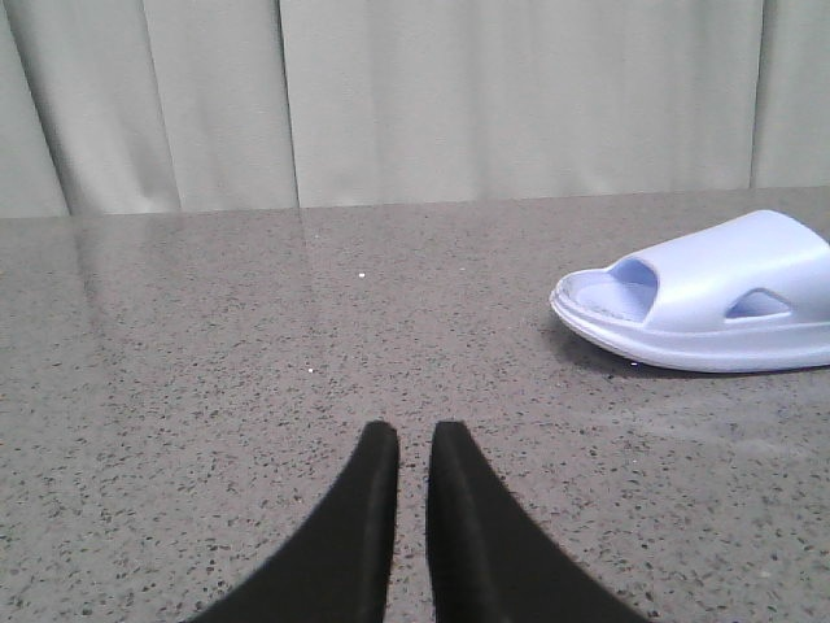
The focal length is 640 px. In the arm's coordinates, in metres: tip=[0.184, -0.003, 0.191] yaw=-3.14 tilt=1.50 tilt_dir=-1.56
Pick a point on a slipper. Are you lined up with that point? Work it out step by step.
Slipper: pixel (730, 297)
Spot straight below the gripper: below the picture
Gap right in the picture ≈ 0.146 m
Gap up in the picture ≈ 0.179 m
Picture right, in the arm's axes = (cos(yaw), sin(yaw)) = (cos(-3.14), sin(-3.14)) = (-1.000, -0.002)
Picture up, in the arm's axes = (-sin(yaw), cos(yaw)) = (0.002, -1.000)
Move = gap right × picture right + gap up × picture up = 0.146 × (-1.000, -0.002) + 0.179 × (0.002, -1.000) = (-0.146, -0.179) m
New position = tip + move = (0.184, -0.003) + (-0.146, -0.179) = (0.038, -0.182) m
Distance to move = √((-0.146)² + (-0.179)²) = 0.231 m
Lined up (within 0.02 m)? 0.231 ≥ 0.02, so no
